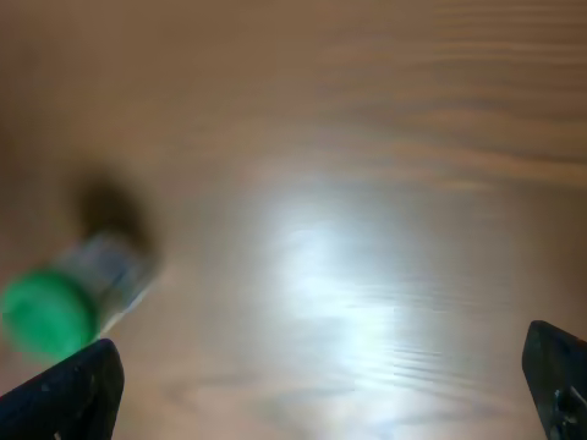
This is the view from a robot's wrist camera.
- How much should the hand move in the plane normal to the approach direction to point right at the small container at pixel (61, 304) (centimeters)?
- Move the gripper 16.9 centimeters left and 9.2 centimeters down.
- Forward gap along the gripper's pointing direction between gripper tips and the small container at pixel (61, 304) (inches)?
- I'd say 5.7 inches.
